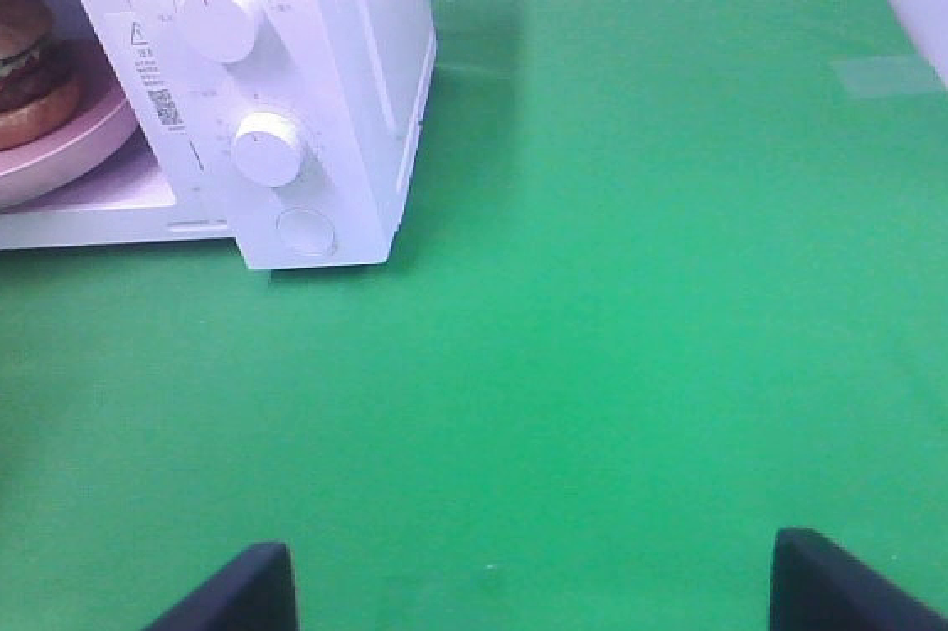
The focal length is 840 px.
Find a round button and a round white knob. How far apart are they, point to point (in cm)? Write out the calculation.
Round button: pixel (305, 228), depth ≈ 51.1 cm
Round white knob: pixel (218, 29), depth ≈ 40.3 cm
Offset across the image ≈ 7.6 cm
Depth offset = 51.1 − 40.3 = 10.8 cm
Distance = √(offset across the image² + depth offset²) = √(7.6² + 10.8²) = 13.2 cm
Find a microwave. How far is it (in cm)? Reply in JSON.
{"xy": [256, 125], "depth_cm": 44.8}
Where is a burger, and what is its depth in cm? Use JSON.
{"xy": [31, 83], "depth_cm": 53.5}
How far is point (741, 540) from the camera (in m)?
0.402
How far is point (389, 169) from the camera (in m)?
0.535
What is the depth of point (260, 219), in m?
0.507
